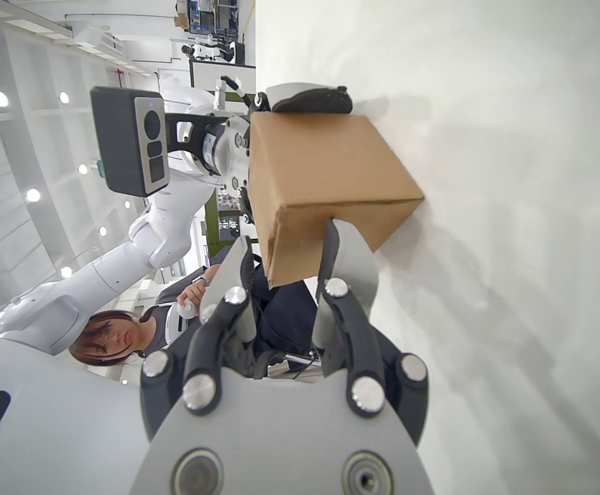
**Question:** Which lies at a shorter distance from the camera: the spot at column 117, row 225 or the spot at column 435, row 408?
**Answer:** spot at column 435, row 408

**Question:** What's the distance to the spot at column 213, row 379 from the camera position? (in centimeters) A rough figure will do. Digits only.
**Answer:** 6

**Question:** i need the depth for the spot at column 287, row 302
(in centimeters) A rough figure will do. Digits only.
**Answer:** 72

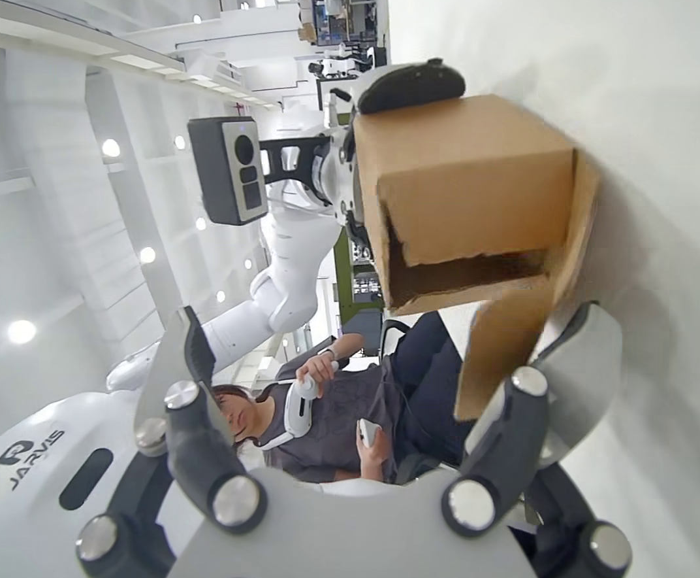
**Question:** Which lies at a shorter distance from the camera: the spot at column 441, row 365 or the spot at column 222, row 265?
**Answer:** spot at column 441, row 365

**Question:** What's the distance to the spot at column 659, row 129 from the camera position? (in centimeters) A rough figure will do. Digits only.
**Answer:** 8

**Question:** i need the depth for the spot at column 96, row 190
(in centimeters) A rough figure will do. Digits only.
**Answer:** 456

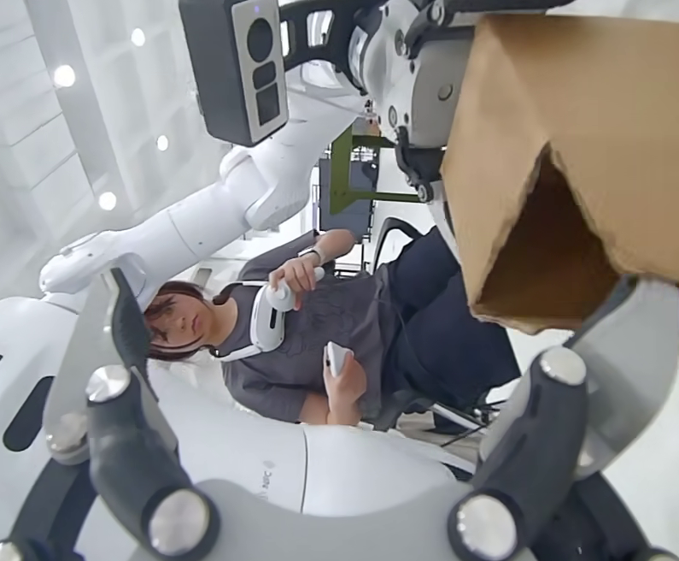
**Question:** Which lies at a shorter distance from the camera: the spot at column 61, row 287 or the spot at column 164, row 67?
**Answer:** spot at column 61, row 287

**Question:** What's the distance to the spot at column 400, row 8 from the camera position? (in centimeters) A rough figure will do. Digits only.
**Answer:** 18

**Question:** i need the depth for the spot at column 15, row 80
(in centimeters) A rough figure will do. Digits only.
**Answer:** 410

